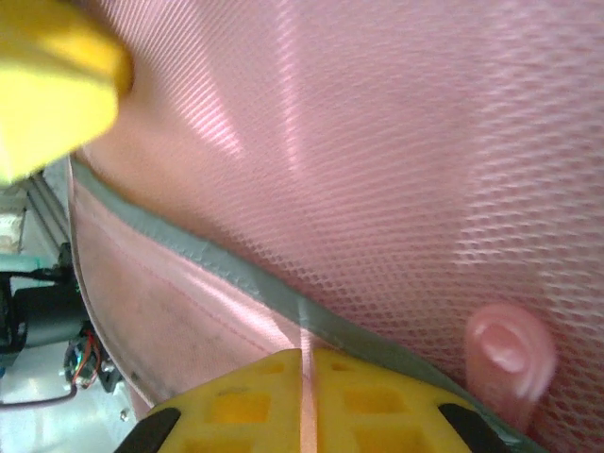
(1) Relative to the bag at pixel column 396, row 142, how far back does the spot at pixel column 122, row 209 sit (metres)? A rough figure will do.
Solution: Estimated 0.08 metres.
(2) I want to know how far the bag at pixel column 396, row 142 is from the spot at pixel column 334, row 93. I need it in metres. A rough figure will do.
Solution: About 0.02 metres.
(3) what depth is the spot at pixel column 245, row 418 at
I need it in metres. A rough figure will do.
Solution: Roughly 0.07 metres from the viewpoint.
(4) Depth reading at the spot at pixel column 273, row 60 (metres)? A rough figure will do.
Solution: 0.09 metres.
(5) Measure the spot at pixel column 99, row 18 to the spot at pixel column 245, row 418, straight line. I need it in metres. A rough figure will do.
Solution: About 0.15 metres, straight-line.
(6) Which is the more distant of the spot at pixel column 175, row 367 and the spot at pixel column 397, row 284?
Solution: The spot at pixel column 175, row 367 lies farther out.
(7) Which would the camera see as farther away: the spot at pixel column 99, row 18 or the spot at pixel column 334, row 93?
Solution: I'd go with the spot at pixel column 99, row 18.
